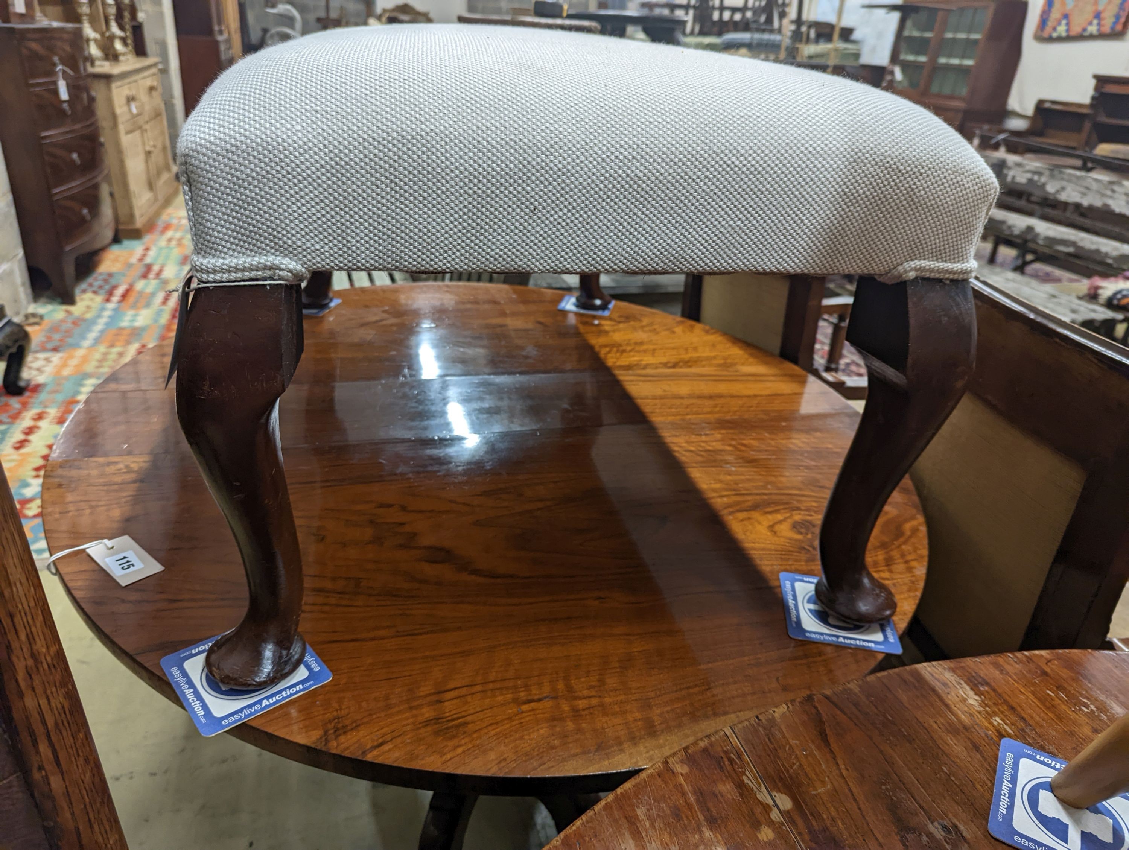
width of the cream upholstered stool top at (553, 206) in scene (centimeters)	55.5
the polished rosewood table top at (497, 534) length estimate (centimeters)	90.0
